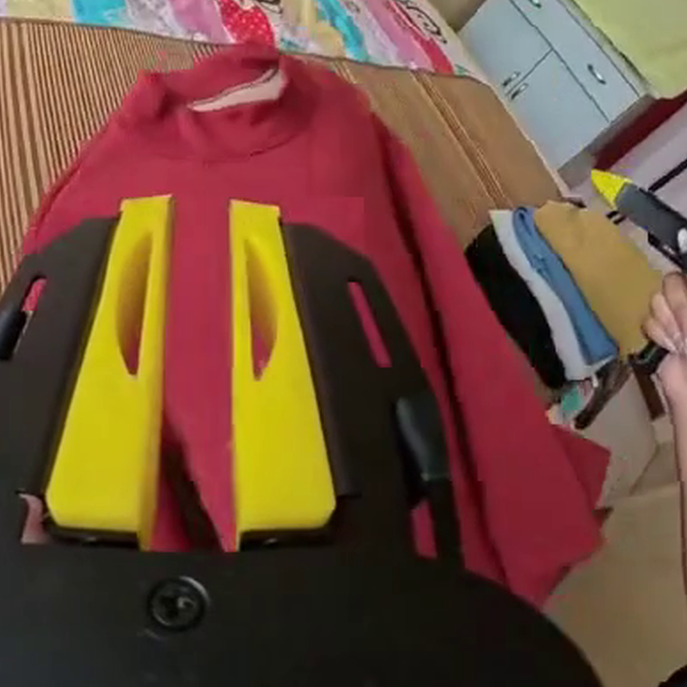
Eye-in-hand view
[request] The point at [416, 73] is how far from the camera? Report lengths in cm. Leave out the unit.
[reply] 129.4
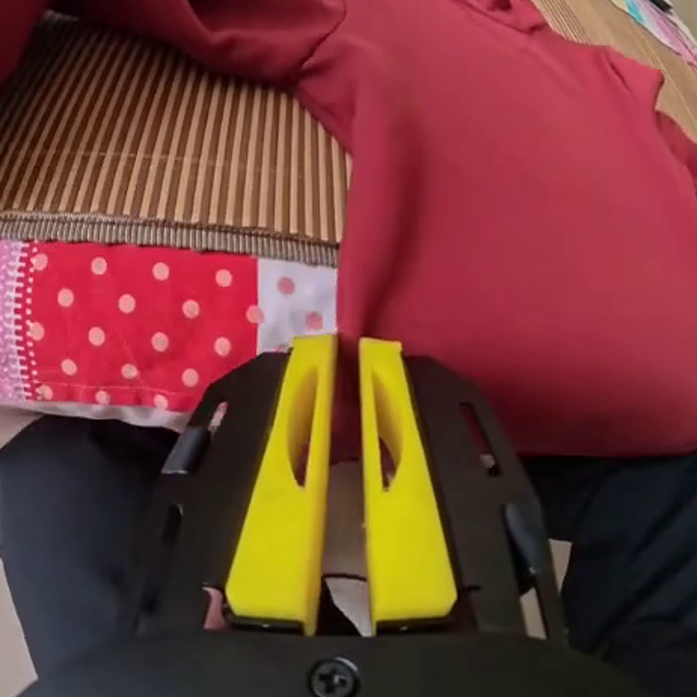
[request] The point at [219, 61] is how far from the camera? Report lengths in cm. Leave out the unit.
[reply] 25.3
